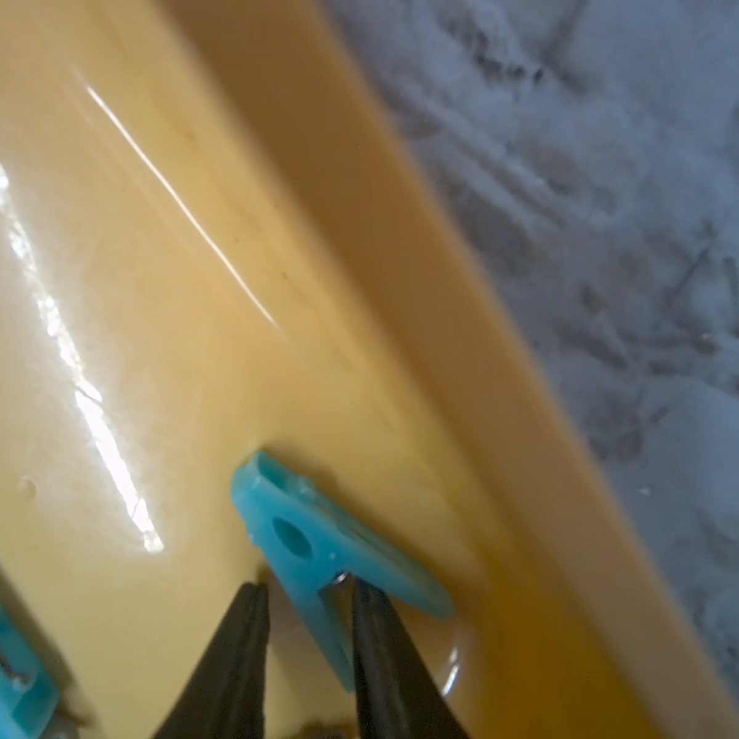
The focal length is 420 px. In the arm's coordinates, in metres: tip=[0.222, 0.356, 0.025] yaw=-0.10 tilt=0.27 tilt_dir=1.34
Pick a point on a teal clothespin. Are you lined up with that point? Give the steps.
Teal clothespin: pixel (318, 550)
Spot straight below the gripper: (314, 604)
Gap right in the image ≈ 0.000 m
Gap up in the image ≈ 0.015 m
Image right, in the arm's axes = (cos(yaw), sin(yaw)) = (cos(-0.10), sin(-0.10)) = (0.995, -0.100)
Image up, in the arm's axes = (-sin(yaw), cos(yaw)) = (0.100, 0.995)
Move = gap right · image right + gap up · image up = 0.000 · (0.995, -0.100) + 0.015 · (0.100, 0.995) = (0.002, 0.015) m
New position = tip + move = (0.222, 0.356) + (0.002, 0.015) = (0.224, 0.371) m
Length of the move = √(0.002² + 0.015²) = 0.015 m
Lined up (within 0.02 m)? 0.015 < 0.02, so yes
